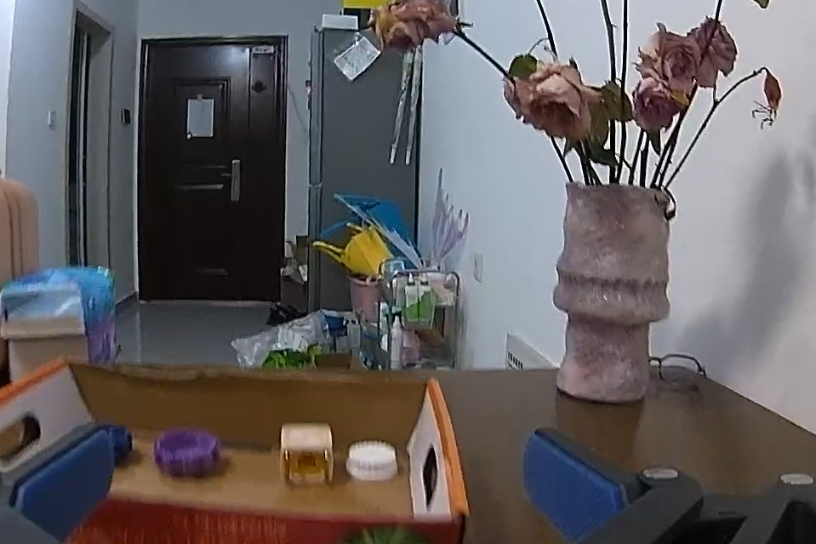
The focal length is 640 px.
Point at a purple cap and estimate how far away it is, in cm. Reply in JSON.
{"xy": [190, 452], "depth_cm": 46.8}
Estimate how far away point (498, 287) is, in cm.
179.4
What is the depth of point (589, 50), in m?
1.108
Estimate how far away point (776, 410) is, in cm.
57.7
